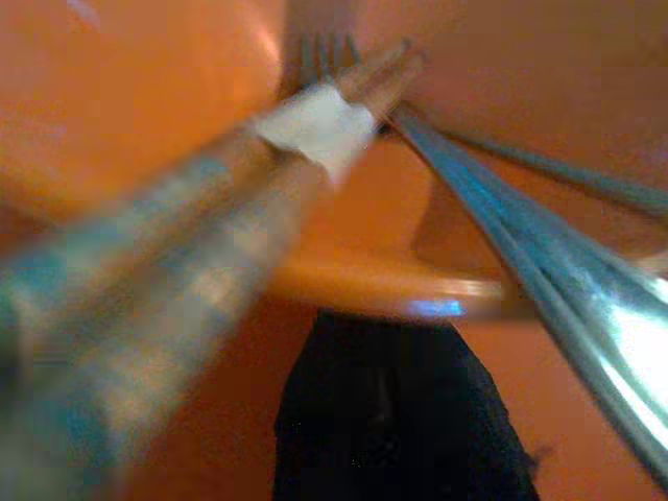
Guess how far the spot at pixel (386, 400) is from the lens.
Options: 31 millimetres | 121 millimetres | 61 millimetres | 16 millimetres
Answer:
61 millimetres
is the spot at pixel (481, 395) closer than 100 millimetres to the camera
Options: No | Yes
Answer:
Yes
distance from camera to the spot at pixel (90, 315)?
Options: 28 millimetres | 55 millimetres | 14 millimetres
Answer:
55 millimetres
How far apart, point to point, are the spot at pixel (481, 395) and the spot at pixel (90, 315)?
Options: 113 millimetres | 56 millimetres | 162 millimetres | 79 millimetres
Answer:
56 millimetres
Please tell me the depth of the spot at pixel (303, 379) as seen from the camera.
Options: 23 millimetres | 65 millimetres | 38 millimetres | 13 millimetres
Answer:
65 millimetres
